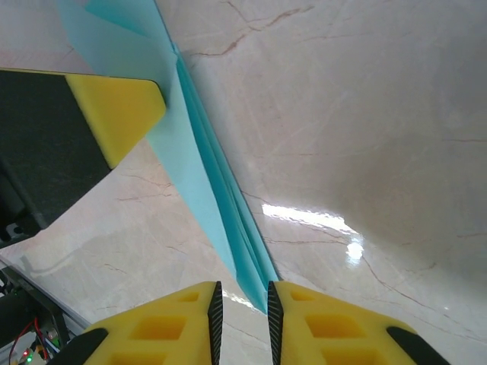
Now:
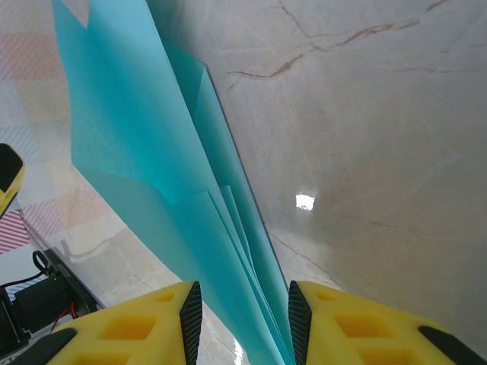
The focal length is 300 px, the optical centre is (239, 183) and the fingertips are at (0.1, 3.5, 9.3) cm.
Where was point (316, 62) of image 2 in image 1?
[253, 40]
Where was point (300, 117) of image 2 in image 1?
[245, 82]
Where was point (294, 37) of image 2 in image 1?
[237, 23]
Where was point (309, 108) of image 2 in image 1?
[251, 74]
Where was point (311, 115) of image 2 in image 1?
[253, 80]
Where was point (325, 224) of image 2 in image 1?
[269, 164]
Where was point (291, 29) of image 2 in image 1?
[235, 17]
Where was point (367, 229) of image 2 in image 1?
[299, 160]
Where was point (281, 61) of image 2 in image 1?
[229, 42]
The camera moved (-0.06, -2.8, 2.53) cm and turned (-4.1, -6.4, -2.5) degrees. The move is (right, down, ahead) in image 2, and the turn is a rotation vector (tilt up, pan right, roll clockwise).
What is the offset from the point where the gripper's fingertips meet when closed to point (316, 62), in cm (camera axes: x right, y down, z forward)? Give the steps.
In image 1: (253, 40)
Lens distortion: small
With the camera's turn undone = (253, 40) rotated by (4.1, 6.4, 2.5) degrees = (295, 12)
Disparity in y = 12 - 62 = -50 px
Pixels from centre = 12 - 183 = -171 px
Depth = (focal length * move down - pixels from centre * move ahead) / disparity = (300 * (-2.8) - (-171) * 2.53) / (-50) = (-840 - (-432.63)) / (-50) = -407.37 / (-50) = 8.1 cm
Right of the camera = (x - centre x) * depth / focal length = (316 - 239) * 8.1 / 300 = 2.1 cm
Down from the camera = (y - centre y) * depth / focal length = (62 - 183) * 8.1 / 300 = -3.3 cm
From the fingertips = (right, down, depth) - fingertips = (2.1, -3.3, 8.1) - (0.1, 3.5, 9.3) = (2.0, -6.8, -1.2) cm
If I closed now, would that point be between the fingertips? no
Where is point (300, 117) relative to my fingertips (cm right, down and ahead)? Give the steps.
In image 1: (245, 82)
Lens distortion: small
With the camera's turn undone = (245, 82) rotated by (4.1, 6.4, 2.5) degrees = (284, 57)
Disparity in y = 57 - 117 = -60 px
Pixels from centre = 57 - 183 = -126 px
Depth = (focal length * move down - pixels from centre * move ahead) / disparity = (300 * (-2.8) - (-126) * 2.53) / (-60) = (-840 - (-318.78)) / (-60) = -521.22 / (-60) = 8.7 cm
Right of the camera = (x - centre x) * depth / focal length = (300 - 239) * 8.7 / 300 = 1.8 cm
Down from the camera = (y - centre y) * depth / focal length = (117 - 183) * 8.7 / 300 = -1.9 cm
From the fingertips = (right, down, depth) - fingertips = (1.8, -1.9, 8.7) - (0.1, 3.5, 9.3) = (1.7, -5.4, -0.6) cm
If I closed now, would that point be between the fingertips? no
